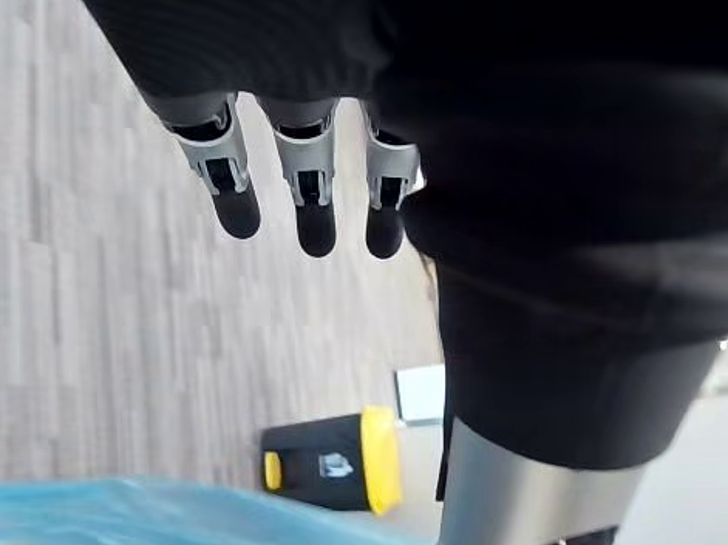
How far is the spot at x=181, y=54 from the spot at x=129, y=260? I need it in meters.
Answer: roughly 1.194 metres
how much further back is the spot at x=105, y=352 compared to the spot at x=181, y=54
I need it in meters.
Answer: roughly 0.950 metres
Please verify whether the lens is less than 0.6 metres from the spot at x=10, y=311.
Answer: nope
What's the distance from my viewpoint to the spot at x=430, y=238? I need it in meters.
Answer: roughly 0.061 metres
